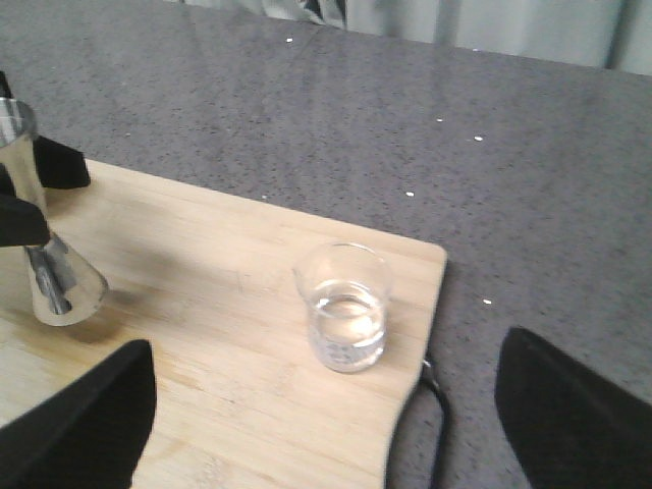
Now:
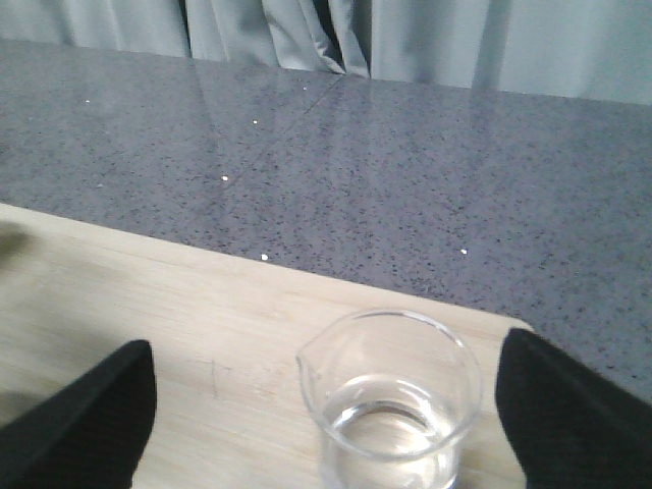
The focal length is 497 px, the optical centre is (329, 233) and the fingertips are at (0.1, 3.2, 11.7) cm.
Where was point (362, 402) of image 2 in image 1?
[331, 295]
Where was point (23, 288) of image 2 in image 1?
[96, 220]
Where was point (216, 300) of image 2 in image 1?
[234, 230]
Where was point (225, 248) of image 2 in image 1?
[234, 189]
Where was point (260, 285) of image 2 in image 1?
[264, 220]
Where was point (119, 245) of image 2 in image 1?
[158, 188]
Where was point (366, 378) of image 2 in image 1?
[332, 281]
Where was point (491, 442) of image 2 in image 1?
[409, 318]
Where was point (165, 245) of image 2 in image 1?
[193, 188]
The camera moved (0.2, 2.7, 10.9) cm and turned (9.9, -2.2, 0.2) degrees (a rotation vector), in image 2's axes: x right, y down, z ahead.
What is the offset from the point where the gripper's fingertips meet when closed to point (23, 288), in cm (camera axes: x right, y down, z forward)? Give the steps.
In image 1: (96, 220)
Lens distortion: small
Without the rotation = (96, 220) rotated by (-9.9, 2.2, -0.2) degrees = (117, 307)
Shift in x = 117 − 23 = 94 px
Pixels from centre = 117 − 329 = -212 px
Depth = (focal length × move right − pixels from centre × move ahead) ÷ shift = (497 × 0.2 − (-212) × 10.9) ÷ 94 = (99.4 − (-2310.8)) ÷ 94 = 2410.2 ÷ 94 = 25.6 cm
Right of the camera ≈ -15.6 cm
Down from the camera ≈ 2.8 cm
Offset = (right, down, depth) − fingertips = (-15.6, 2.8, 25.6) − (0.1, 3.2, 11.7) = (-15.7, -0.4, 13.9) cm
Between the fingers? no
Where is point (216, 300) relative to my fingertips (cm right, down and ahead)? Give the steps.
In image 1: (234, 230)
Lens distortion: small
Without the rotation = (234, 230) rotated by (-9.9, 2.2, -0.2) degrees = (253, 317)
Shift in x = 253 − 216 = 37 px
Pixels from centre = 253 − 329 = -76 px
Depth = (focal length × move right − pixels from centre × move ahead) ÷ shift = (497 × 0.2 − (-76) × 10.9) ÷ 37 = (99.4 − (-828.4)) ÷ 37 = 927.8 ÷ 37 = 25.1 cm
Right of the camera = (x − centre x) × depth ÷ focal length = (216 − 329) × 25.1 ÷ 497 = -5.7 cm
Down from the camera = (y − centre y) × depth ÷ focal length = (300 − 233) × 25.1 ÷ 497 = 3.4 cm
Offset = (right, down, depth) − fingertips = (-5.7, 3.4, 25.1) − (0.1, 3.2, 11.7) = (-5.8, 0.2, 13.4) cm
Between the fingers? no
